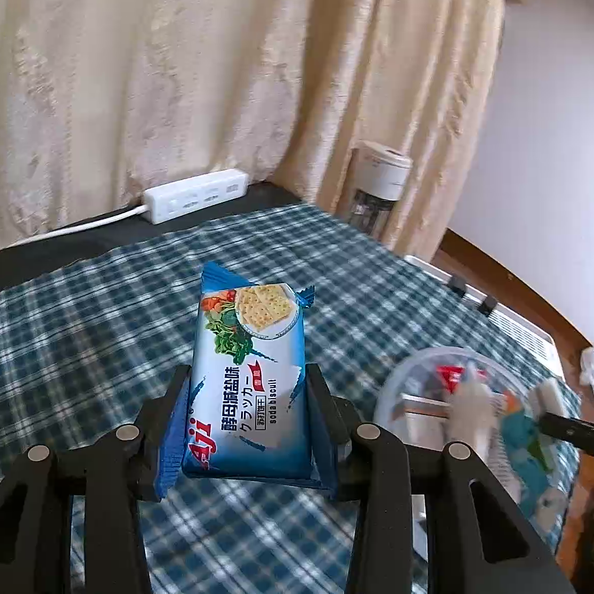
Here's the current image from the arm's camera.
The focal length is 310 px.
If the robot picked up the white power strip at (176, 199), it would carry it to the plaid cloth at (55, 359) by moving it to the left in the frame.
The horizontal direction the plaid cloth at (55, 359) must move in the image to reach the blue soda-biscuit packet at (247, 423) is right.
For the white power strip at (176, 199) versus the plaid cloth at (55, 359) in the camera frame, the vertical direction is up.
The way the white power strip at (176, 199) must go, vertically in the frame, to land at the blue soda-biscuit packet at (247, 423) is down.
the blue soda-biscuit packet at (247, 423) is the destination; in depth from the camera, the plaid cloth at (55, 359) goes closer
